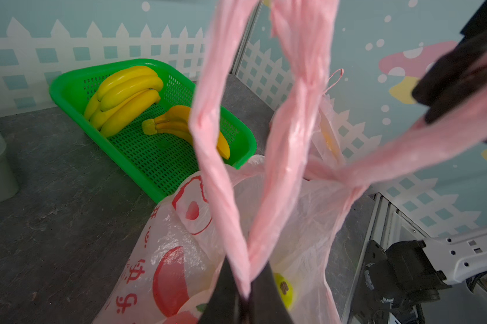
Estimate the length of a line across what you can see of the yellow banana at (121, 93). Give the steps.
True size: about 13.4 cm
Endpoints: (100, 101), (160, 79)
Size in pixels = sqrt((160 - 100)^2 + (101 - 79)^2) = 64 px
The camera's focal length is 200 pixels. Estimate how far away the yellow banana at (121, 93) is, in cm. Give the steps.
Depth = focal length * true size / size in pixels = 200 * 13.4 / 64 = 41.9 cm
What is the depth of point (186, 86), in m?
0.526
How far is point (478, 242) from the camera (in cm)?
31.1
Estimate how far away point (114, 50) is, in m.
0.503
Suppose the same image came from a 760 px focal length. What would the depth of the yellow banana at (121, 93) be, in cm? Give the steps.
Depth = focal length * true size / size in pixels = 760 * 13.4 / 64 = 159.1 cm
